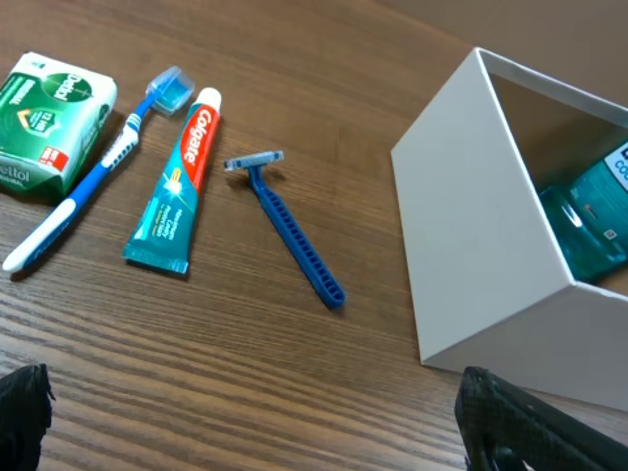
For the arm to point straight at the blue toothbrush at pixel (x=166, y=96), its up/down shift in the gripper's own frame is 30 mm up.
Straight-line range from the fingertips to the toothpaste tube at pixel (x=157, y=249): 144 mm.
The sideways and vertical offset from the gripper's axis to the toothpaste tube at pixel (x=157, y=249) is 52 mm left and 34 mm down.
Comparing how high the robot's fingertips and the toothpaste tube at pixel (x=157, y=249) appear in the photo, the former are lower.
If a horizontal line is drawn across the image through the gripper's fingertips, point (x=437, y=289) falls above it.
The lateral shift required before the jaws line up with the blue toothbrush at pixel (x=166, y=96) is 62 mm left.
